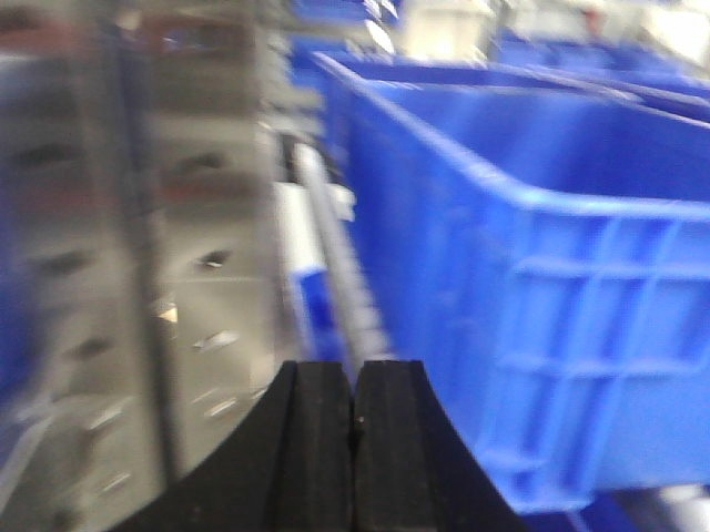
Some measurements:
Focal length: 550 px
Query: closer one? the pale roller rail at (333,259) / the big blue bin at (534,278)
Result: The big blue bin.
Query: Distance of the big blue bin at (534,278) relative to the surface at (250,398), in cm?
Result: 16.3cm.
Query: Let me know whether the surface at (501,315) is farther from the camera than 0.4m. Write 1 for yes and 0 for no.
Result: 0
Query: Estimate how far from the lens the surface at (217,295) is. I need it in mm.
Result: 272mm.
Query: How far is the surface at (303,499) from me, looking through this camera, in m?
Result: 0.075m.
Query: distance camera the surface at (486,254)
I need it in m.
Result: 0.250m.
